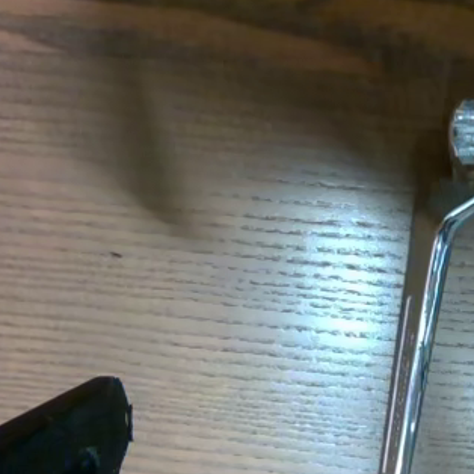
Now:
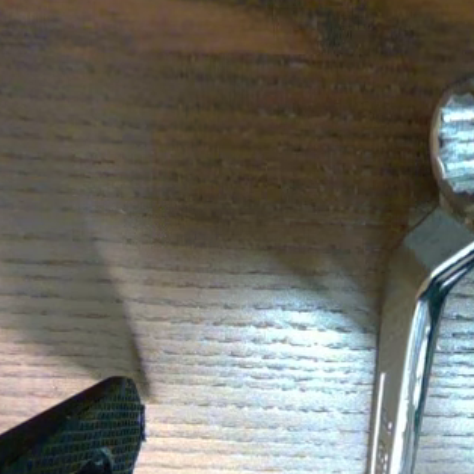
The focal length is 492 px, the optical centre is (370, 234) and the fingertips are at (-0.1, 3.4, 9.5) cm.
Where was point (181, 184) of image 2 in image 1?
[276, 157]
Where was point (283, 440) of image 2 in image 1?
[328, 359]
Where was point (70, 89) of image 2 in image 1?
[210, 90]
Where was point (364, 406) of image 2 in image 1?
[392, 334]
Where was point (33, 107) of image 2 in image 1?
[182, 101]
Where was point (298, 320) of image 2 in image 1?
[348, 261]
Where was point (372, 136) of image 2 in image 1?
[408, 130]
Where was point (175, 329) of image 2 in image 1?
[260, 265]
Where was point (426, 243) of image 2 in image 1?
[442, 200]
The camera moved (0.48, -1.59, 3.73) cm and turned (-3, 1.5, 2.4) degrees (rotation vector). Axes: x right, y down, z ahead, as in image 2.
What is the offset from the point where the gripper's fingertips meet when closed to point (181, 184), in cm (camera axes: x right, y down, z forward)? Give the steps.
Same point in image 1: (276, 157)
Lens distortion: small
Without the rotation = (276, 157) rotated by (3, -1.5, -2.4) degrees = (258, 134)
Shift in x = 258 - 181 = 77 px
Pixels from centre = 258 - 370 = -112 px
Depth = (focal length * move right - pixels from centre * move ahead) / shift = (492 * 0.48 - (-112) * 3.73) / 77 = (236.16 - (-417.76)) / 77 = 653.92 / 77 = 8.5 cm
Right of the camera = (x - centre x) * depth / focal length = (181 - 370) * 8.5 / 492 = -3.3 cm
Down from the camera = (y - centre y) * depth / focal length = (184 - 234) * 8.5 / 492 = -0.9 cm
Offset = (right, down, depth) - fingertips = (-3.3, -0.9, 8.5) - (-0.1, 3.4, 9.5) = (-3.2, -4.3, -1.0) cm
Would the fingertips close on that exact spot? no
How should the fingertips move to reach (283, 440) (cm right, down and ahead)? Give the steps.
Same point in image 1: (328, 359)
Lens distortion: small
Without the rotation = (328, 359) rotated by (3, -1.5, -2.4) degrees = (320, 334)
Shift in y = 334 - 440 = -106 px
Pixels from centre = 334 - 234 = 100 px
Depth = (focal length * move down - pixels from centre * move ahead) / shift = (492 * (-1.59) - 100 * 3.73) / (-106) = (-782.28 - 373) / (-106) = -1155.28 / (-106) = 10.9 cm
Right of the camera = (x - centre x) * depth / focal length = (283 - 370) * 10.9 / 492 = -1.9 cm
Down from the camera = (y - centre y) * depth / focal length = (440 - 234) * 10.9 / 492 = 4.6 cm
Offset = (right, down, depth) - fingertips = (-1.9, 4.6, 10.9) - (-0.1, 3.4, 9.5) = (-1.8, 1.2, 1.4) cm
Would the fingertips close on that exact spot? maybe
